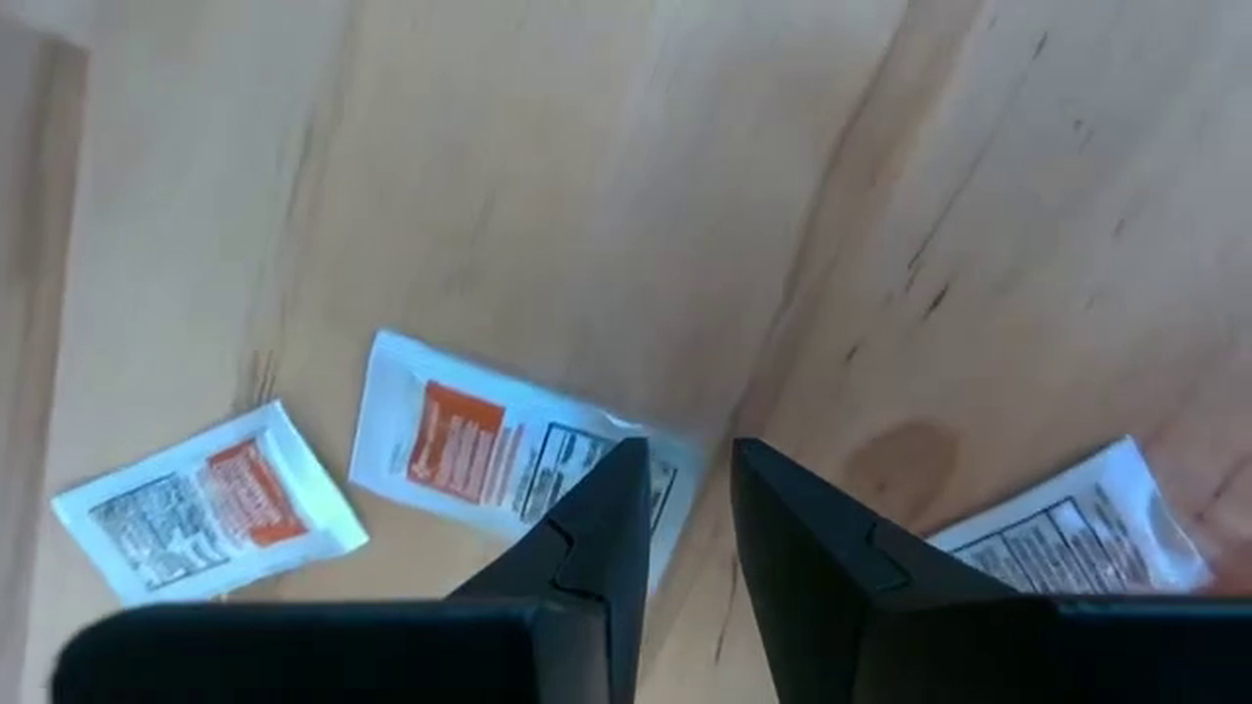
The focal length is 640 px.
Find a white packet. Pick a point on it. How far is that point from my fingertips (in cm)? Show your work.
Where the fingertips would meet: at (696, 461), depth: about 10.9 cm
White packet: at (210, 517), depth: about 14.0 cm
Forward = object depth - fingertip depth = 14.0 - 10.9 = 3.1 cm
Right of the fingertips: about -10.5 cm
Down from the fingertips: about 1.8 cm
Total distance = sqrt(forward^2 + right^2 + down^2) = sqrt(3.1^2 + (-10.5)^2 + 1.8^2) = 11.1 cm
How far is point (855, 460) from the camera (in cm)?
11.8
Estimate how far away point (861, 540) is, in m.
0.068
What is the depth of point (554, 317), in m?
0.119
